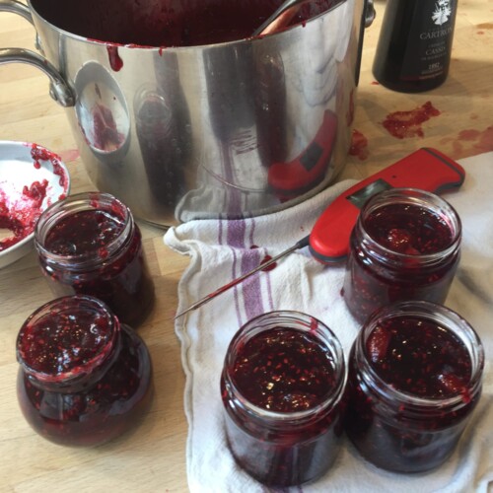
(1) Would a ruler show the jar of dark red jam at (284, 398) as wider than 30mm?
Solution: yep
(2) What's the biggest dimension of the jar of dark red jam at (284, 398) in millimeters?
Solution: Around 93mm, longest side.
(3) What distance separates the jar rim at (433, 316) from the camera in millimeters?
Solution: About 493mm.
